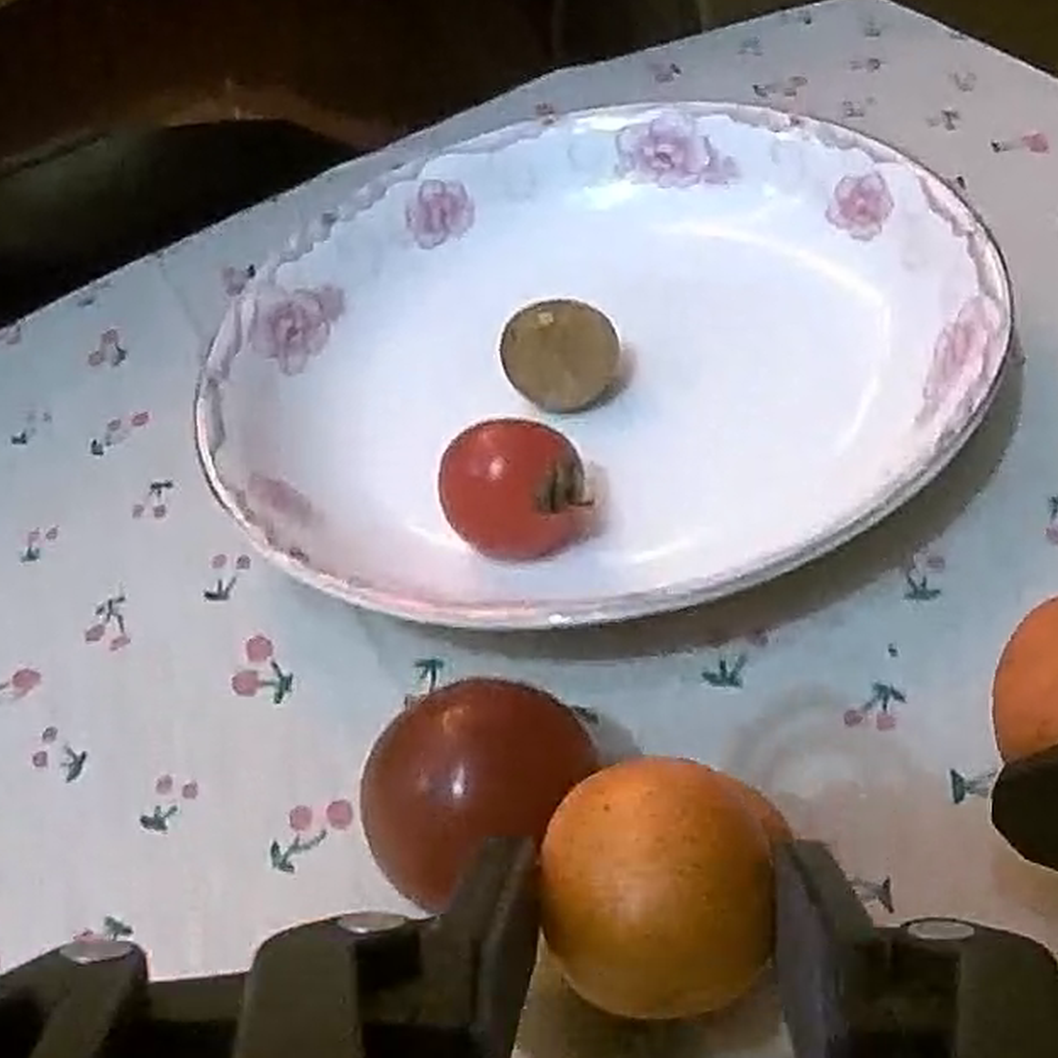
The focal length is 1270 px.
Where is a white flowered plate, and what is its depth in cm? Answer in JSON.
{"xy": [814, 312], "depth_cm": 30.0}
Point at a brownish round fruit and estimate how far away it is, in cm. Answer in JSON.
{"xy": [563, 358], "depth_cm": 27.8}
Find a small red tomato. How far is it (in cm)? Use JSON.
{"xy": [512, 490], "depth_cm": 24.5}
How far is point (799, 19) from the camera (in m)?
0.432
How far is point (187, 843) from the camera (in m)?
0.232
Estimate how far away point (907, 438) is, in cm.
25.7
